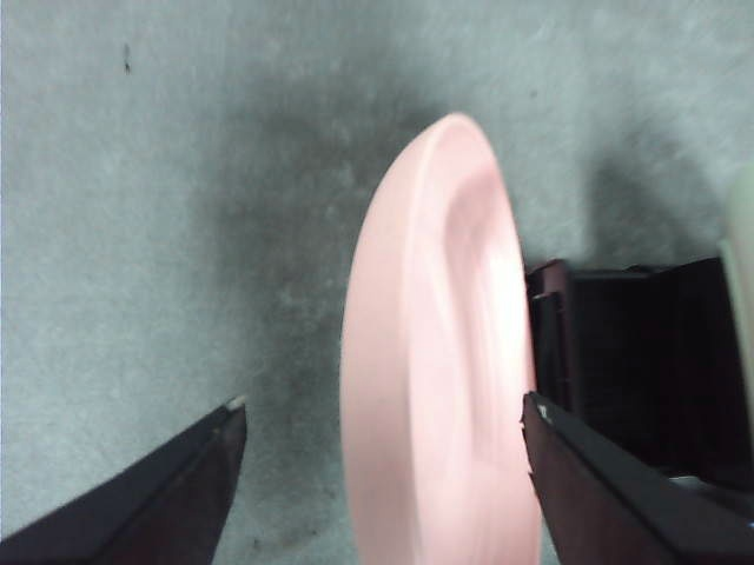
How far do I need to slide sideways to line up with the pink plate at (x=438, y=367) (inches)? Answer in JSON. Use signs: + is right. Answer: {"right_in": 0.9}
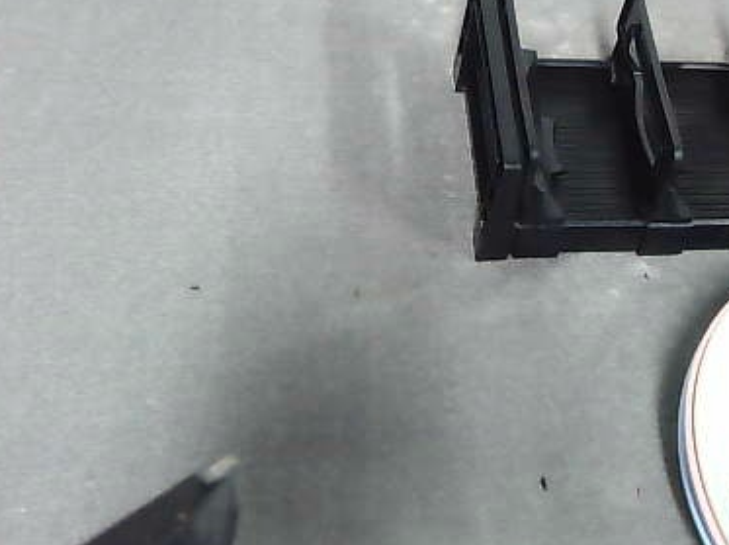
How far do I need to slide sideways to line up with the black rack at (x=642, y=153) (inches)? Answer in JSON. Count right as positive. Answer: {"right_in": 3.0}
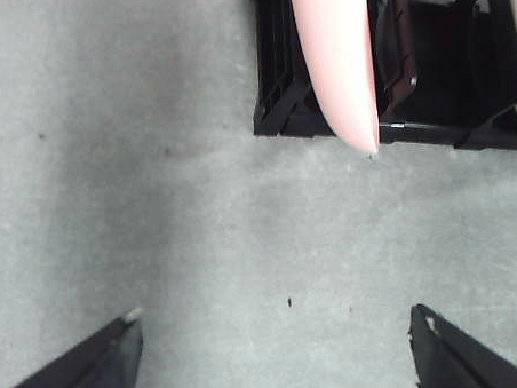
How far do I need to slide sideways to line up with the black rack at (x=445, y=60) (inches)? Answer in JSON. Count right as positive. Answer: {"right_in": 5.1}
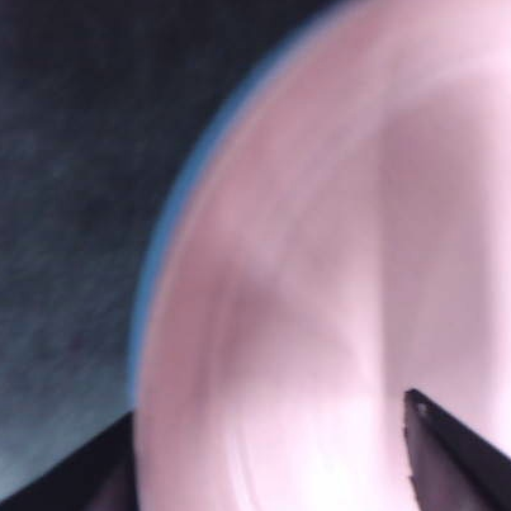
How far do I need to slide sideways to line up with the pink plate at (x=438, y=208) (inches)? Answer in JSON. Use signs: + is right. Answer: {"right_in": 1.5}
